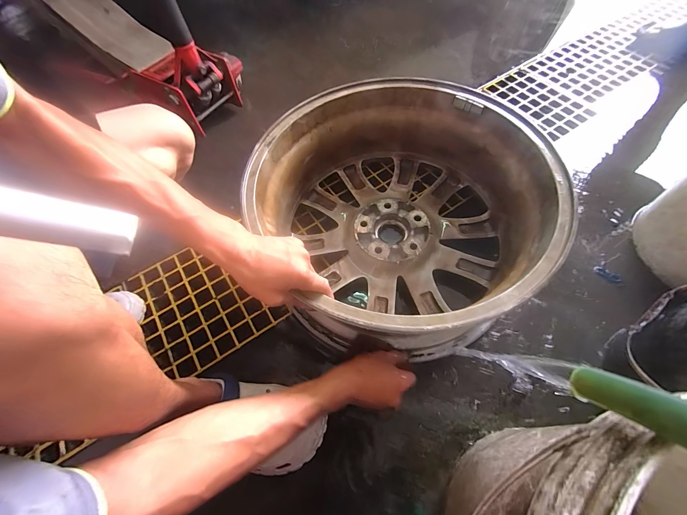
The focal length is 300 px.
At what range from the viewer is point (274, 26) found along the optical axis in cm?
115.5

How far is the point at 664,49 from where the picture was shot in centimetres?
88.8

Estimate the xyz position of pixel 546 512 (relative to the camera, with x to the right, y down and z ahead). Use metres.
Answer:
(0.115, 0.145, 0.169)

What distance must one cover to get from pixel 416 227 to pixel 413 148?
19.9cm

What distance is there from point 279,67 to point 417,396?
108.6 centimetres

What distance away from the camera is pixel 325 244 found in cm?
60.0

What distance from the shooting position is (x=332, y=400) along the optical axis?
377 mm

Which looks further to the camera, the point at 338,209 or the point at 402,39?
the point at 402,39

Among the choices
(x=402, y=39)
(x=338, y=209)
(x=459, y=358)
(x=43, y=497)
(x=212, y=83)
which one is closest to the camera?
(x=43, y=497)

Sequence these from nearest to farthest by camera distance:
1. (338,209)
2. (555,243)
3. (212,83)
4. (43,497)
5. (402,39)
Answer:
(43,497), (555,243), (338,209), (212,83), (402,39)

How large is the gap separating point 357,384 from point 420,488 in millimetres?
192

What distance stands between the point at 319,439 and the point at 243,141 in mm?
763

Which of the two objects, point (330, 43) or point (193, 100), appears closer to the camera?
point (193, 100)

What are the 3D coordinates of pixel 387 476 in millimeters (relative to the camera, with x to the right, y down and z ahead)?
(65, 325, 442)

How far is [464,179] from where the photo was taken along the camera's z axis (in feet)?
2.092

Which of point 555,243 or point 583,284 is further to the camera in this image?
point 583,284

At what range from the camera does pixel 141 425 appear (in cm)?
28.7

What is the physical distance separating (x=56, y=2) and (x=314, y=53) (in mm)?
686

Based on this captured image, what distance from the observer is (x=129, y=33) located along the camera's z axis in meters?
0.794

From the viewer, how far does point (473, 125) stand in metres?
0.563

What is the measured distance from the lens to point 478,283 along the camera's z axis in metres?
0.542

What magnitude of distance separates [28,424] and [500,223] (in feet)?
2.172

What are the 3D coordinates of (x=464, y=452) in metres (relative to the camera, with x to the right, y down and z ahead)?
(0.179, 0.290, 0.443)
